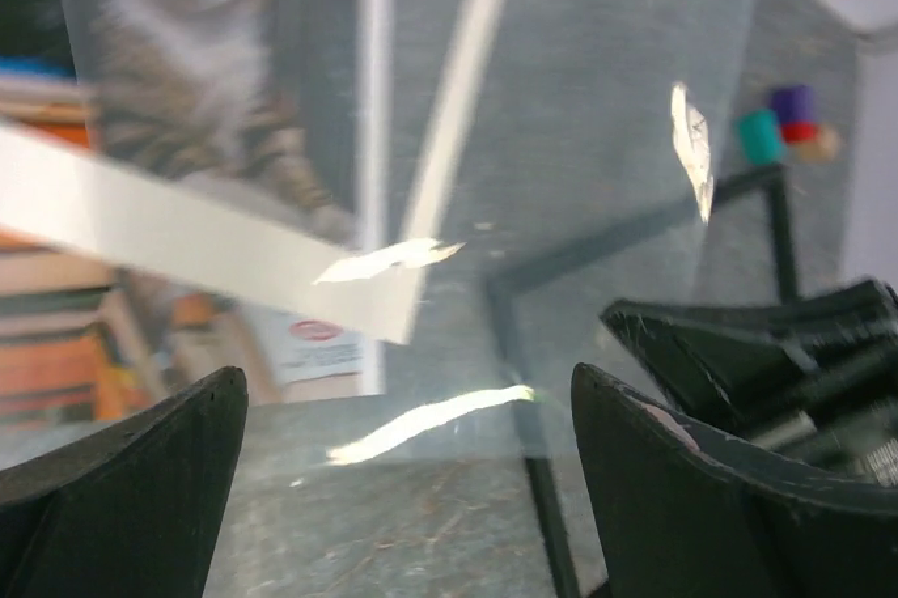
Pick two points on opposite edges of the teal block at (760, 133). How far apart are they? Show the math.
Actual span: about 5.5 cm
Edge pixels: (754, 113), (769, 162)
Span in pixels = sqrt((769 - 754)^2 + (162 - 113)^2) = 51 px
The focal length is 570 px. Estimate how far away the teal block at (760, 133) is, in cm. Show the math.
Depth = focal length * actual span / span in pixels = 570 * 5.5 / 51 = 61.5 cm
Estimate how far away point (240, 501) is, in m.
0.346
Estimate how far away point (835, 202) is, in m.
0.723
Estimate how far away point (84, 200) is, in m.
0.292
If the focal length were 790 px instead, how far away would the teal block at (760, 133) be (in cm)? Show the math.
Depth = focal length * actual span / span in pixels = 790 * 5.5 / 51 = 85.2 cm
